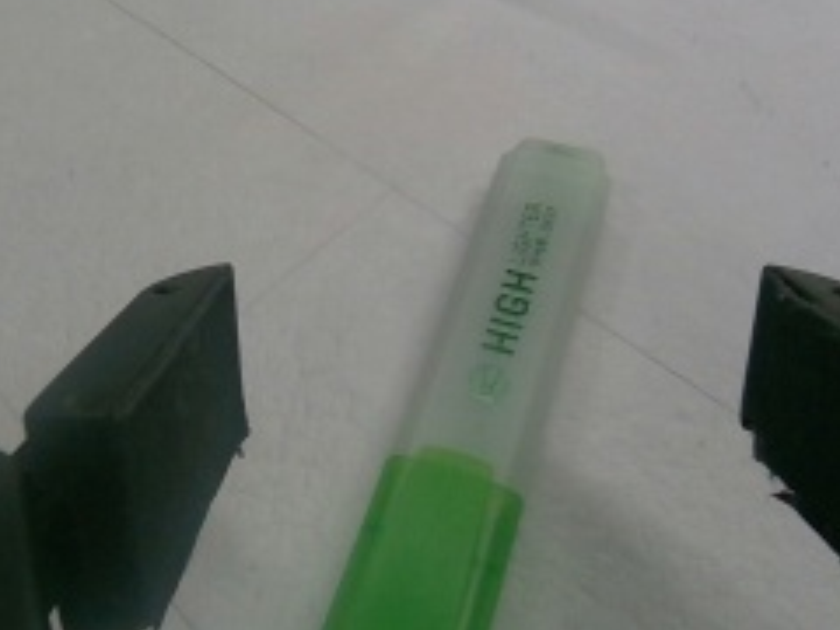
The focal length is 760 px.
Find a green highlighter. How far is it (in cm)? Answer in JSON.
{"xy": [495, 432], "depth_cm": 13.1}
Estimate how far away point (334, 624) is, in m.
0.114
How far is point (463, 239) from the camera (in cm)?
17.4
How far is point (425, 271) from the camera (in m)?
0.169
